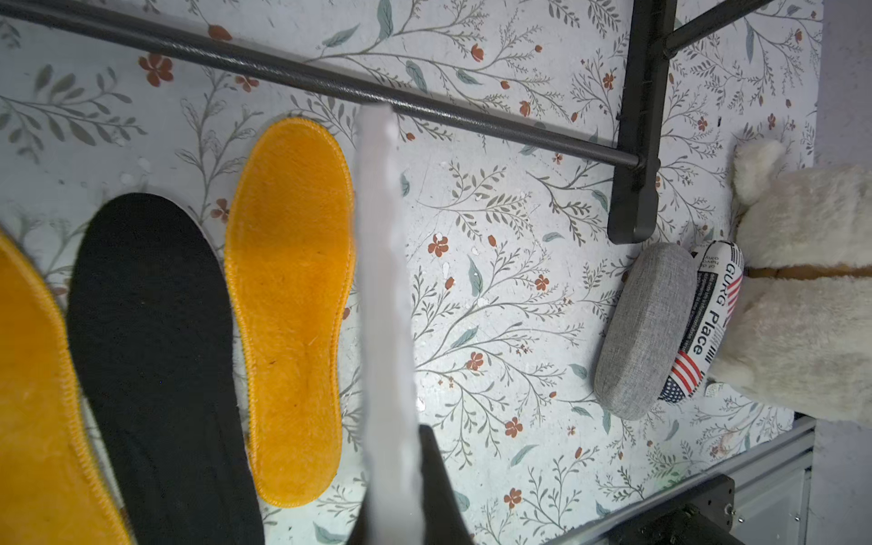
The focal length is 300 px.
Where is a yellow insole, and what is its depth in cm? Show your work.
Position in the image: (289, 250)
Opposite edges: (289, 119), (289, 506)
Apparent size = 506 - 119 = 387 px
True size ~ 23.7 cm
Distance from the camera = focal length * true size / apparent size = 300 * 23.7 / 387 = 18.4 cm
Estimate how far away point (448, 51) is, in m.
0.223
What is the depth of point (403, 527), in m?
0.065
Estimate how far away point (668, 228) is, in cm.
30.4
